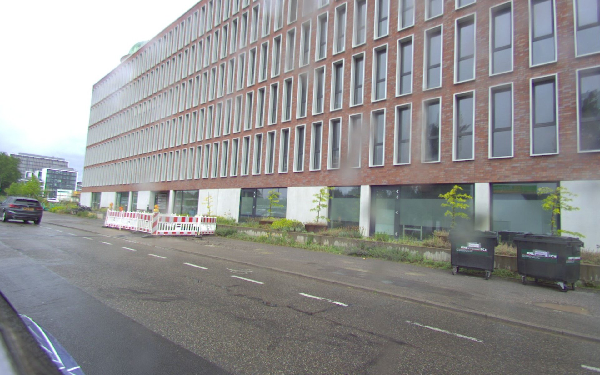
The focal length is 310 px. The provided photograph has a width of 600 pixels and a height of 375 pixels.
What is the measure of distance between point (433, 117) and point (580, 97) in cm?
672

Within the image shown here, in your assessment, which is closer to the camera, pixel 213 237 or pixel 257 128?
pixel 213 237

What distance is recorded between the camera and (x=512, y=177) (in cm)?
1201

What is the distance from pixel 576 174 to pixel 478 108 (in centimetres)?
414

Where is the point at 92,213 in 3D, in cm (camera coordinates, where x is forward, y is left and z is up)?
(3163, 2064, -268)

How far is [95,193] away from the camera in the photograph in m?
47.9

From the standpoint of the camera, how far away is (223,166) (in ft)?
83.4

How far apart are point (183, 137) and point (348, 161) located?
63.1 feet

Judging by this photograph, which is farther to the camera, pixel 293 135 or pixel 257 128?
pixel 257 128

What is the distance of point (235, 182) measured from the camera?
23.8m

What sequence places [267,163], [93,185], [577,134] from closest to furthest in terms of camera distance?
[577,134], [267,163], [93,185]

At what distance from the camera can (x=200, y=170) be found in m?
27.4

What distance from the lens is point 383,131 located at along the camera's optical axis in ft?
58.7

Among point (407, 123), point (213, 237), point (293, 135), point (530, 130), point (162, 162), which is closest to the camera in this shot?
point (530, 130)

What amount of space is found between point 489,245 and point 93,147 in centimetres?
5693

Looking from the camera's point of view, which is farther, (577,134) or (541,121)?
(541,121)

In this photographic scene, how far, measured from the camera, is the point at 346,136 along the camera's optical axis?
685 inches

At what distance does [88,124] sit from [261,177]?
46608 mm

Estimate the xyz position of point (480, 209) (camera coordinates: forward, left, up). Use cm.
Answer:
(1264, -749, -90)

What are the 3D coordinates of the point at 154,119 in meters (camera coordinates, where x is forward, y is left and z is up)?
(35.42, 16.00, 7.43)

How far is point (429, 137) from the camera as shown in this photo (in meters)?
14.6

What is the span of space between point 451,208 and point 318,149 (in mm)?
8290

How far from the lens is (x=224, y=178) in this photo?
24.8 meters
